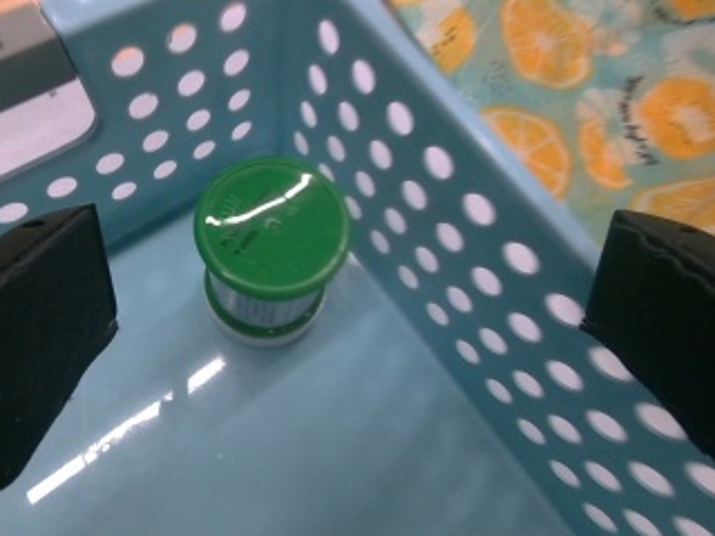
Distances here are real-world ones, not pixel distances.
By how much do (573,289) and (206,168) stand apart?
0.12 metres

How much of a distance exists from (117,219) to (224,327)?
5.2 cm

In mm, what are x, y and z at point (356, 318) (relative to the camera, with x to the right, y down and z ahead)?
(-1, 18, 173)

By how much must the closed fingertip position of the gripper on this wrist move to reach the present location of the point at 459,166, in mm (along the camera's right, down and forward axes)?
(28, -19, 9)

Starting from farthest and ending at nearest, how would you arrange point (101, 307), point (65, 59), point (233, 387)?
point (233, 387)
point (65, 59)
point (101, 307)

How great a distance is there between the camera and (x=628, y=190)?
21.4cm

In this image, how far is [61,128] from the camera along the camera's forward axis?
12.7cm

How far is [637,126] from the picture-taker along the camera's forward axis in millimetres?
229

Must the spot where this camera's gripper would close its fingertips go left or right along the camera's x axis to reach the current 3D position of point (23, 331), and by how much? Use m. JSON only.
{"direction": "left", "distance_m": 0.041}

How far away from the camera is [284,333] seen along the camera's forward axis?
153 millimetres

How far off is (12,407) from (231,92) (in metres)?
0.11

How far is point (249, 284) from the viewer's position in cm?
11.5

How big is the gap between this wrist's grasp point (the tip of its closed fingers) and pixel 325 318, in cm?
6.8

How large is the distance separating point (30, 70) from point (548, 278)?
12.3 cm

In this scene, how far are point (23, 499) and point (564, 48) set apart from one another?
27.5 cm

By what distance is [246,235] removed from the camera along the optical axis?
0.390ft

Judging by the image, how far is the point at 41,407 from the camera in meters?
0.07

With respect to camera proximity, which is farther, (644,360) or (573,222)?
(573,222)

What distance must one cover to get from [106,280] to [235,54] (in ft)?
0.27

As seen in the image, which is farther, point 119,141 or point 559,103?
point 559,103

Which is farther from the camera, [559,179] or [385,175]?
[559,179]

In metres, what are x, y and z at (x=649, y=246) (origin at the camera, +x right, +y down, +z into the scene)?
(0.044, -0.003, 0.076)

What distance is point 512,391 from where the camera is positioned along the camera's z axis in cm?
14.8

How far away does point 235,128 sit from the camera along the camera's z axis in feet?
0.53

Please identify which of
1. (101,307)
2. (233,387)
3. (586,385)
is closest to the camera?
(101,307)

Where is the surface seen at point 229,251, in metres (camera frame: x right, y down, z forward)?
(-0.032, -0.004, 0.117)

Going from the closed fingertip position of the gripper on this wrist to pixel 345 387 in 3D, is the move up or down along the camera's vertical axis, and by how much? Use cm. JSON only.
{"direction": "down", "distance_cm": 4.5}
